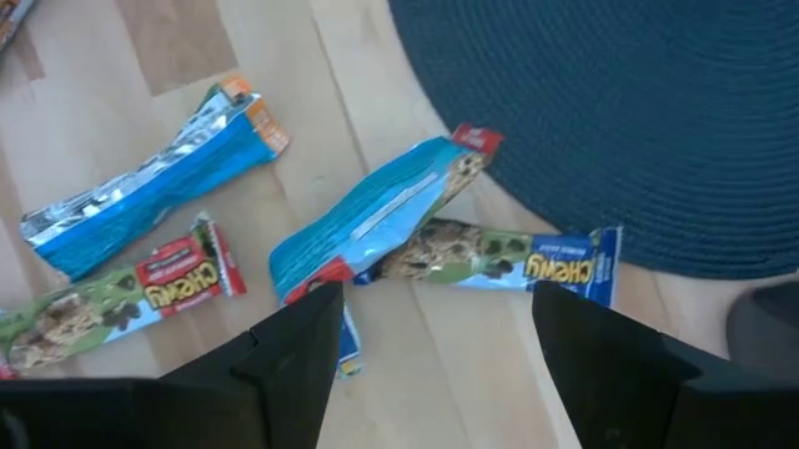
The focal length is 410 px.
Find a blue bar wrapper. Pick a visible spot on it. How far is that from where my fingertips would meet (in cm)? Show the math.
Where the fingertips would meet: at (439, 297), depth ≈ 10.9 cm
Blue bar wrapper: at (231, 137), depth ≈ 18.3 cm
Ahead = object depth − fingertip depth = 18.3 − 10.9 = 7.4 cm
Right of the fingertips ≈ -8.7 cm
Down from the fingertips ≈ -5.9 cm
Total distance = √(ahead² + right² + down²) = √(7.4² + (-8.7)² + (-5.9)²) = 12.9 cm
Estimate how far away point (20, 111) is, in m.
0.199
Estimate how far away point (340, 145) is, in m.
0.208
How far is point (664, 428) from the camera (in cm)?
6.0
